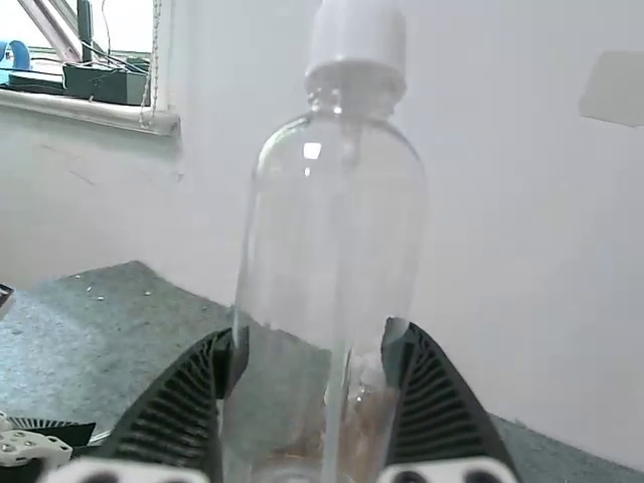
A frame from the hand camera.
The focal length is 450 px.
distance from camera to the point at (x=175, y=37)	69.1 cm.
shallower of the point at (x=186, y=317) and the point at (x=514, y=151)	The point at (x=514, y=151).
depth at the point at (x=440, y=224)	53.5 cm.
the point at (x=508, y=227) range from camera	49.7 cm.
